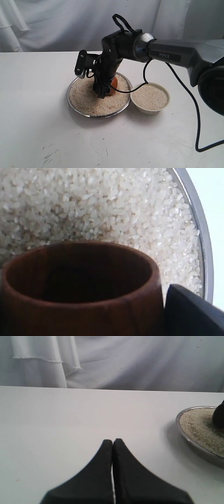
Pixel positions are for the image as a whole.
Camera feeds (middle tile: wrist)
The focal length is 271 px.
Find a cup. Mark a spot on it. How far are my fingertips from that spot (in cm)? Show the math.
Where the fingertips would meet: pixel (81, 321), depth ≈ 12.0 cm
Cup: pixel (81, 323), depth ≈ 8.2 cm
Ahead = object depth - fingertip depth = 8.2 - 12.0 = -3.8 cm
Right of the fingertips ≈ -0.1 cm
Down from the fingertips ≈ -1.0 cm
Straight-line distance = sqrt(ahead^2 + right^2 + down^2) = sqrt((-3.8)^2 + (-0.1)^2 + (-1.0)^2) = 3.9 cm
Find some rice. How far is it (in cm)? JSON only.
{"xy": [12, 190], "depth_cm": 12.8}
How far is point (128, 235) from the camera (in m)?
0.155
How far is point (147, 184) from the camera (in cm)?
15.6
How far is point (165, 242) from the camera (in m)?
0.164
